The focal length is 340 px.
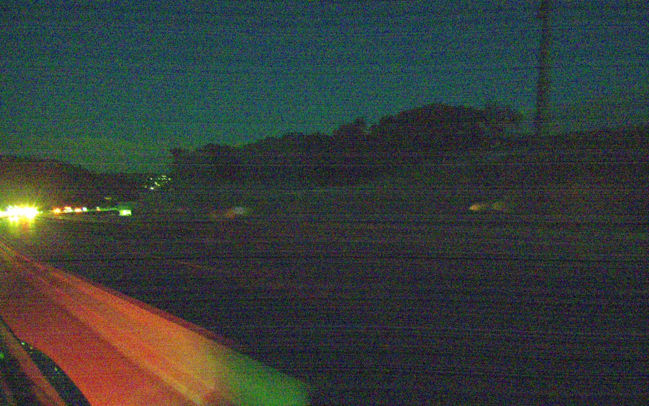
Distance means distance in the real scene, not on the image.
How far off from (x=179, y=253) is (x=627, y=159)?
76062 mm

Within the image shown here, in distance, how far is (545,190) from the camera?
61.8m

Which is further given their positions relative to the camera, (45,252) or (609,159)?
(609,159)

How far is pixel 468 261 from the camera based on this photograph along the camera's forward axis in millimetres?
8560

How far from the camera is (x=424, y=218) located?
67166mm

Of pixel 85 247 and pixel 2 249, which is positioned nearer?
pixel 2 249

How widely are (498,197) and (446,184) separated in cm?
1292

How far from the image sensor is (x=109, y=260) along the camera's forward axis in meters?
9.97

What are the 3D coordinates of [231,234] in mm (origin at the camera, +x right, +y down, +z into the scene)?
(-4013, 1470, 15387)

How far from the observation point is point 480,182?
72.4 metres

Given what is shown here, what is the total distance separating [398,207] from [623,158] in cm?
4025

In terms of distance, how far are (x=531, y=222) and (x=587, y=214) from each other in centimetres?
741

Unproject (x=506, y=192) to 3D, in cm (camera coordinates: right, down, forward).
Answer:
(3645, -185, 6585)

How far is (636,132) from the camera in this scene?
63.2 metres

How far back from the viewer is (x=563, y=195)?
193 feet

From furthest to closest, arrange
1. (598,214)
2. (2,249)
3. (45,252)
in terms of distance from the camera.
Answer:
(598,214), (45,252), (2,249)

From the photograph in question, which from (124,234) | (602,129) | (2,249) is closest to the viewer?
(2,249)

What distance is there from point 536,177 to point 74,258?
74670mm

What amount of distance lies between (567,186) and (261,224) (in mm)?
65816

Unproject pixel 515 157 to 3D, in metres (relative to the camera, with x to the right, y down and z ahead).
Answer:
(42.86, -9.34, 73.61)

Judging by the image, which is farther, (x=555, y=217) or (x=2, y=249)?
(x=555, y=217)

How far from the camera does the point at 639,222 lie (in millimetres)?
45886

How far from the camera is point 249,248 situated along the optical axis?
1266 cm
